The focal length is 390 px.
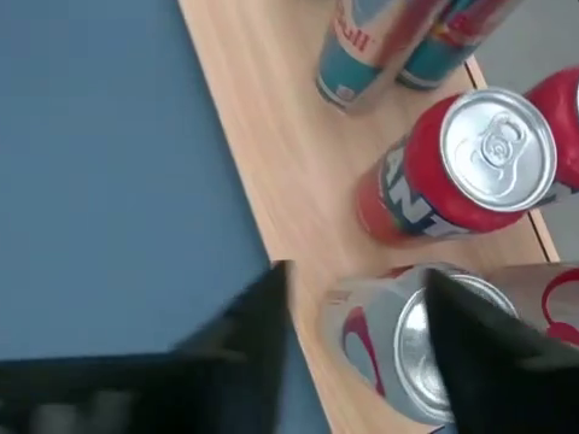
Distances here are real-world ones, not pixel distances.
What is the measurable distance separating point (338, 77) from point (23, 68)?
235mm

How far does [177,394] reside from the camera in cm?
3.8

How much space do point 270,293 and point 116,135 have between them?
26.5cm

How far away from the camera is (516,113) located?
0.507 ft

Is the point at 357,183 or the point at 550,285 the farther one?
the point at 357,183

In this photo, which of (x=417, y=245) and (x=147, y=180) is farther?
(x=147, y=180)

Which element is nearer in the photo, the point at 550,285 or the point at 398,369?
the point at 398,369

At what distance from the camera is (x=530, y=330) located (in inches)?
2.59

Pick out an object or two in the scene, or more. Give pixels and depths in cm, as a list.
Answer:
- silver can (417, 344): 13.2 cm

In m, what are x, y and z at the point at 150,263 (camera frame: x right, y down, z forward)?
(-0.100, 0.034, 0.292)

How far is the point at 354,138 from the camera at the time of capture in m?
0.274

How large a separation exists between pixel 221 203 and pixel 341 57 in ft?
0.457

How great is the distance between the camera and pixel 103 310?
0.284 m

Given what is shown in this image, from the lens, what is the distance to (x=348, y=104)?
26.6 centimetres

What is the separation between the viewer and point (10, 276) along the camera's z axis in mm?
282

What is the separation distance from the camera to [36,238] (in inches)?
11.33

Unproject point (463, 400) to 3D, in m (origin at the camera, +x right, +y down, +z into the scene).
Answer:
(0.035, 0.037, 0.076)

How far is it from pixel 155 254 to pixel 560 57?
162.5cm
